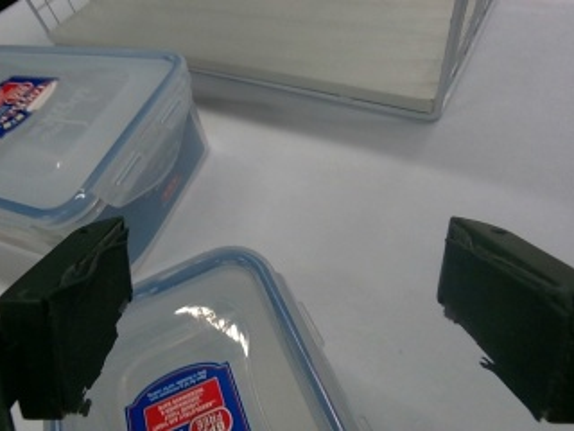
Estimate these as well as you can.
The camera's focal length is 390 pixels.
**Question:** what's the gap in depth from the small container at pixel (230, 369) to the large container at pixel (33, 142)
Tell me briefly.
**Answer:** Close to 66 millimetres.

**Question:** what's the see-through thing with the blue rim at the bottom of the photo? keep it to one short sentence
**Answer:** it's a clear plastic food storage container with a lid.

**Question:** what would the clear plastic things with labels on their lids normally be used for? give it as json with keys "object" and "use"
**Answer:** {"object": "plastic food container", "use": "storing food"}

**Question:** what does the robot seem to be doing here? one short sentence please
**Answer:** it seems to be moving its open gripper over a white table, maybe to pick up or place something near the plastic containers.

**Question:** camera distance: pixel (45, 306) less than pixel (454, 58)? (Y/N)
**Answer:** Y

